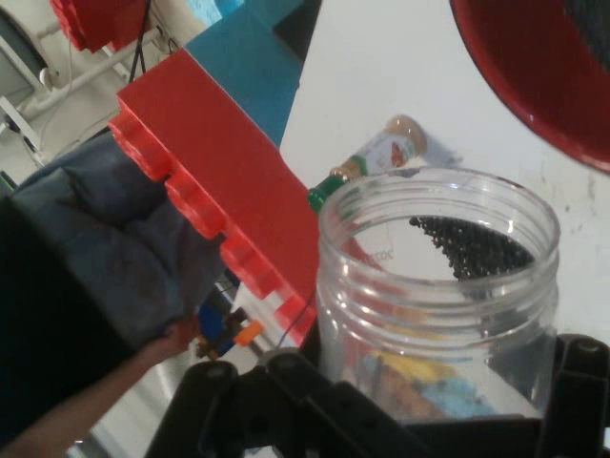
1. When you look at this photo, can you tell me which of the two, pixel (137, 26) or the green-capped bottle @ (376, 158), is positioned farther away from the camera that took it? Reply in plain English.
For pixel (137, 26) versus the green-capped bottle @ (376, 158), the deeper object is pixel (137, 26).
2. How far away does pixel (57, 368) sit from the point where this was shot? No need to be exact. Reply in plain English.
The estimated depth of pixel (57, 368) from the camera is 100 cm.
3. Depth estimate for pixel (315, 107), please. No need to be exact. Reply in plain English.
Pixel (315, 107) appears at a camera distance of 56 cm.
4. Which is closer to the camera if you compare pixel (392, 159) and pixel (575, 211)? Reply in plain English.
Measured from the camera, the closer of pixel (392, 159) and pixel (575, 211) is pixel (575, 211).
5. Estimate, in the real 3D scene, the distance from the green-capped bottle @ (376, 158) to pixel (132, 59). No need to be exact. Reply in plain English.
Straight-line distance, the green-capped bottle @ (376, 158) to pixel (132, 59): 255 cm.
